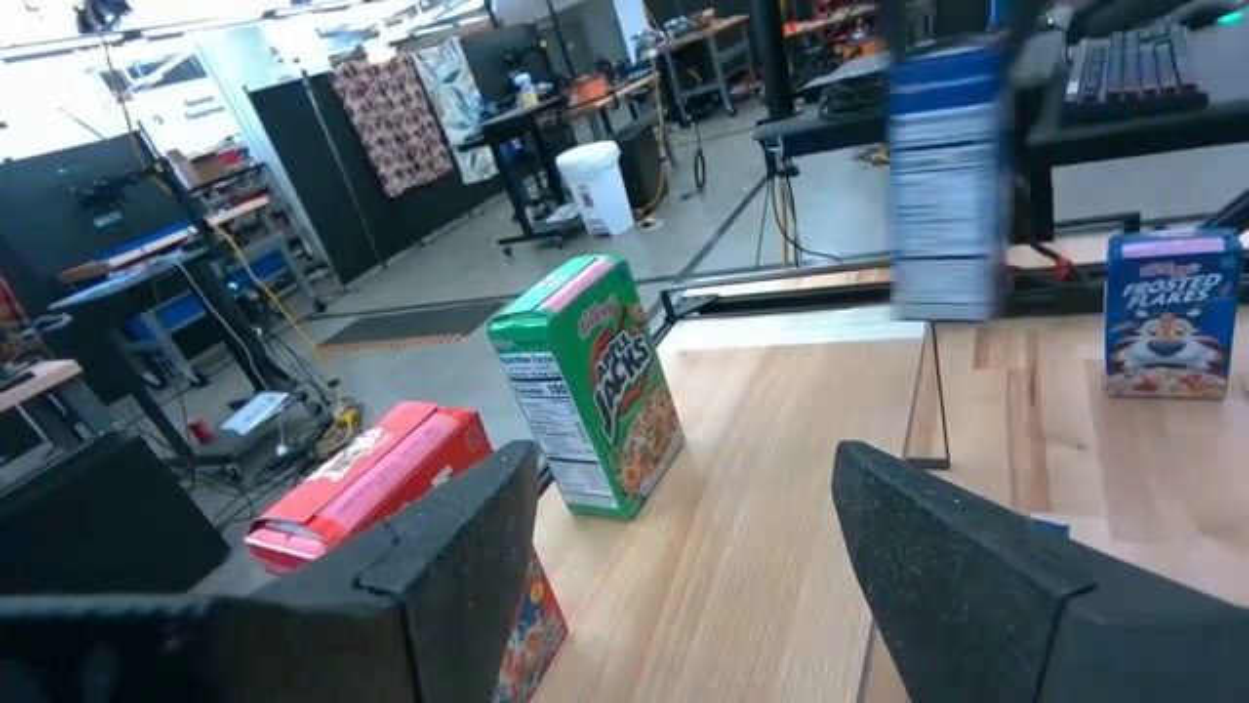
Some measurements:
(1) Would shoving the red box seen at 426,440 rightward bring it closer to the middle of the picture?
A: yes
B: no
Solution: A
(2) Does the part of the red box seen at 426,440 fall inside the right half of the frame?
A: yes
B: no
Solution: B
